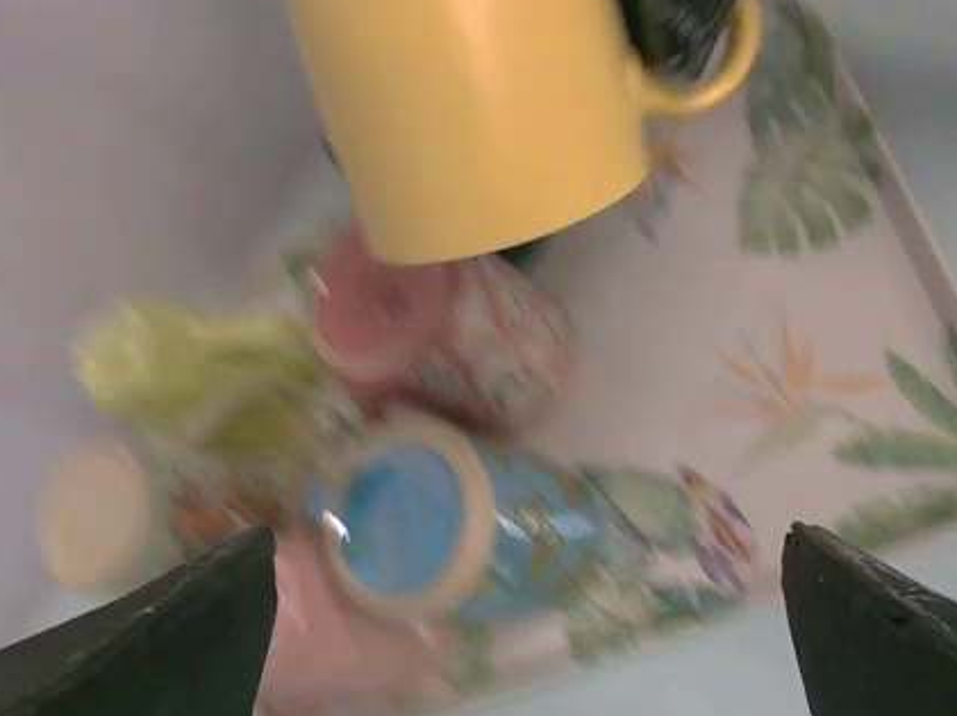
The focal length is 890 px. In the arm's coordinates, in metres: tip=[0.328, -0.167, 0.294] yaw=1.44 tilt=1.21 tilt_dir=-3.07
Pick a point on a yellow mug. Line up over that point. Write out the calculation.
Yellow mug: pixel (483, 89)
Where the gripper would land: (848, 637)
Gap right in the picture: about -0.028 m
Gap up in the picture: about 0.119 m
Picture right, in the arm's axes = (cos(yaw), sin(yaw)) = (cos(1.44), sin(1.44)) = (0.130, 0.991)
Picture up, in the arm's axes = (-sin(yaw), cos(yaw)) = (-0.991, 0.130)
Move = gap right * picture right + gap up * picture up = -0.028 * (0.130, 0.991) + 0.119 * (-0.991, 0.130) = (-0.122, -0.012) m
Goal = tip + move = (0.328, -0.167) + (-0.122, -0.012) = (0.206, -0.179) m
Distance to move = sqrt((-0.122)^2 + (-0.012)^2) = 0.123 m
Already lined up (within 0.02 m)? 0.123 >= 0.02, so no
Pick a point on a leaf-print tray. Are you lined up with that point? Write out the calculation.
Leaf-print tray: pixel (783, 358)
Where the gripper would land: (848, 637)
Gap right in the picture: about -0.015 m
Gap up in the picture: about 0.129 m
Picture right, in the arm's axes = (cos(yaw), sin(yaw)) = (cos(1.44), sin(1.44)) = (0.130, 0.991)
Picture up, in the arm's axes = (-sin(yaw), cos(yaw)) = (-0.991, 0.130)
Move = gap right * picture right + gap up * picture up = -0.015 * (0.130, 0.991) + 0.129 * (-0.991, 0.130) = (-0.130, 0.002) m
Goal = tip + move = (0.328, -0.167) + (-0.130, 0.002) = (0.198, -0.165) m
Distance to move = sqrt((-0.130)^2 + 0.002^2) = 0.130 m
Lined up (within 0.02 m)? 0.130 >= 0.02, so no
